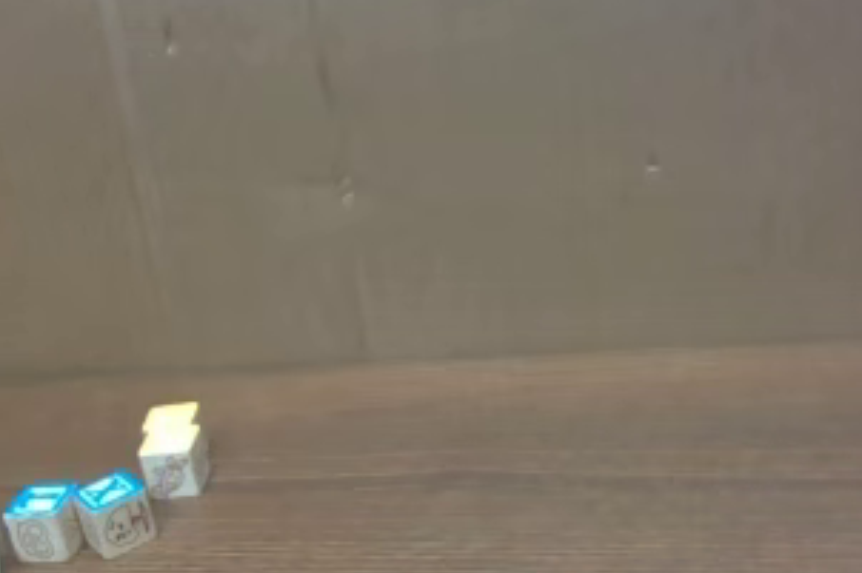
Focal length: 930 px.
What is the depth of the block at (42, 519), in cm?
47.8
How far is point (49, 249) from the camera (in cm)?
67.8
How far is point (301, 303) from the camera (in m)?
0.647
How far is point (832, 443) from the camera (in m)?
0.471
